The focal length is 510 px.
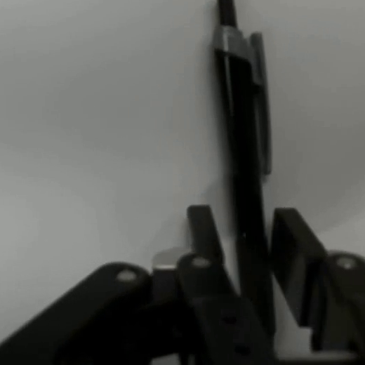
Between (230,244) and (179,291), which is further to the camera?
(230,244)

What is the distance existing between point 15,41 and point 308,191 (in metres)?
0.107

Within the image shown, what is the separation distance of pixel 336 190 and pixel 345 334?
0.083 meters

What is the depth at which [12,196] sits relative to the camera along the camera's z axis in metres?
0.170

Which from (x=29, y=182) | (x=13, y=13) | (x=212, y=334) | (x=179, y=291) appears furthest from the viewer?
(x=29, y=182)

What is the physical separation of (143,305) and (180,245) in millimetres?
67

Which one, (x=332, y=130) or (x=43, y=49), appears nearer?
(x=43, y=49)

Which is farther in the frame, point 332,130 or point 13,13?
point 332,130

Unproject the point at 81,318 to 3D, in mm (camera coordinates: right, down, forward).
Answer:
(-21, 28, 104)

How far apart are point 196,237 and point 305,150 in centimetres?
5.3

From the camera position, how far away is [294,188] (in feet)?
0.589

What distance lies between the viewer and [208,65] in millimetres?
159

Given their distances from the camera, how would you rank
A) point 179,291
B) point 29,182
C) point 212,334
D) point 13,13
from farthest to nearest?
point 29,182
point 13,13
point 179,291
point 212,334

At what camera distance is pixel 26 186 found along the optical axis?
169 mm

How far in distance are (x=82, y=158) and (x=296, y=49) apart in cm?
7.5

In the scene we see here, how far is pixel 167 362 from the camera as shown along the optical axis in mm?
202

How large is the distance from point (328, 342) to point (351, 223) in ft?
0.240

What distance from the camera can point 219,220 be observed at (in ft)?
0.594

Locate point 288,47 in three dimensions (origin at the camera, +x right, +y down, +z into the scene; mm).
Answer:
(32, -41, 160)

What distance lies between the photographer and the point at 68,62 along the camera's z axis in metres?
0.154

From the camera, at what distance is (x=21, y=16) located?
0.484ft

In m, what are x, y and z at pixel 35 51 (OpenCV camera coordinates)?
(-0.044, -0.039, 0.152)

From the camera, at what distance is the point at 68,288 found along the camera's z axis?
186mm
